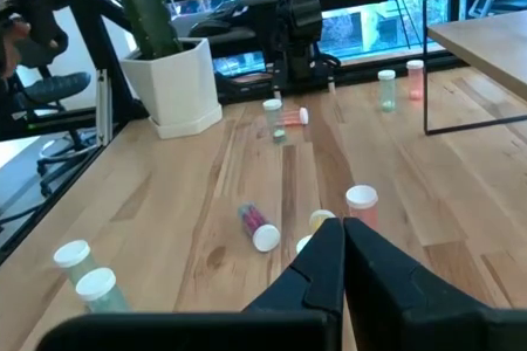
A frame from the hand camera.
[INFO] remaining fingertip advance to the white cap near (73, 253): 17.2 cm.
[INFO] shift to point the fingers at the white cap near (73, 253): 20.8 cm left and 12.0 cm down.
